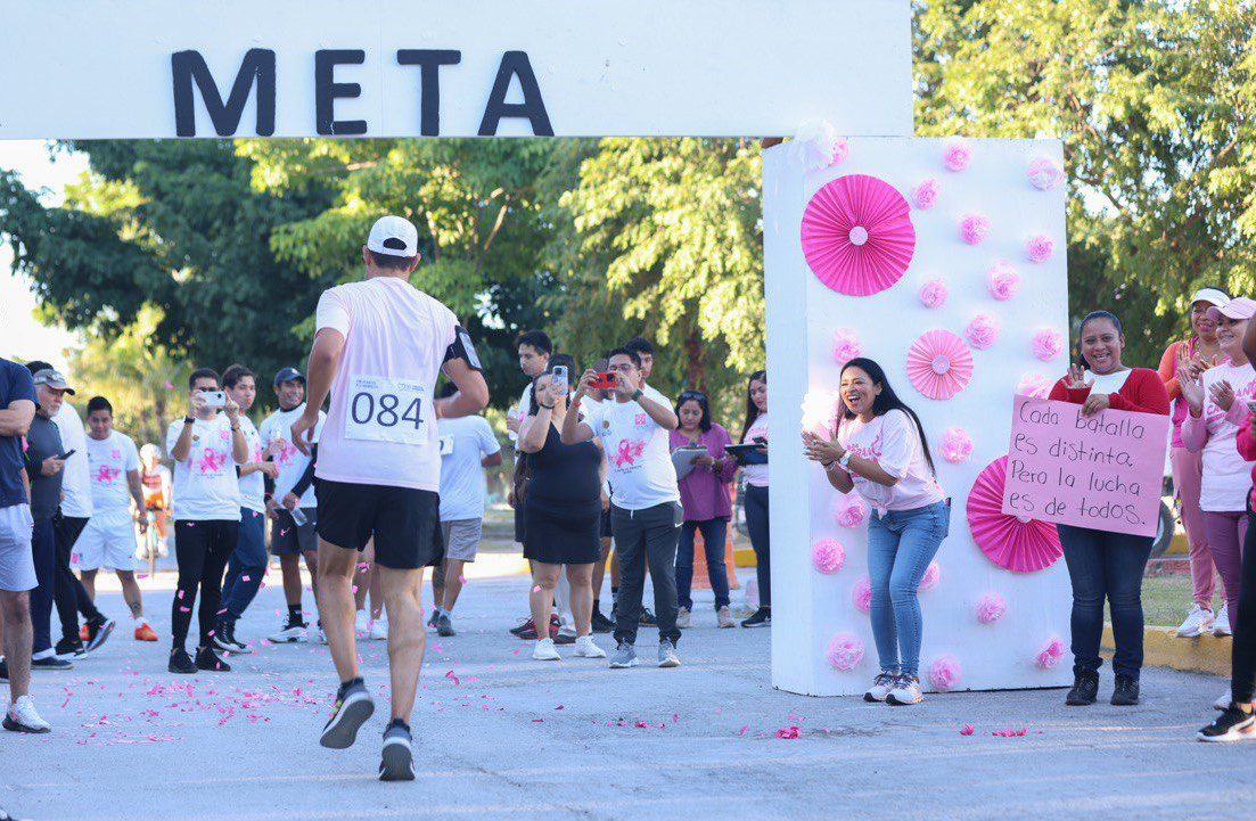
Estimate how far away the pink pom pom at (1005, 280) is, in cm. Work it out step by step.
Edge pixels: (1003, 263), (1003, 301)
True size ≈ 19.9 cm
Size in the image = 301 - 263 = 38 px
Focal length ≈ 3150 px
Distance = focal length · true size / size in the image = 3150 · 19.9 / 38 = 1649.6 cm
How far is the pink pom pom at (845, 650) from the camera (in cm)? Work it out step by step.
Edge pixels: (825, 652), (865, 652)
True size ≈ 20.6 cm
Size in the image = 865 - 825 = 40 px
Distance = focal length · true size / size in the image = 3150 · 20.6 / 40 = 1622.3 cm
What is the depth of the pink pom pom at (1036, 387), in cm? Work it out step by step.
Edge pixels: (1016, 386), (1052, 386)
True size ≈ 19.1 cm
Size in the image = 1052 - 1016 = 36 px
Distance = focal length · true size / size in the image = 3150 · 19.1 / 36 = 1671.3 cm
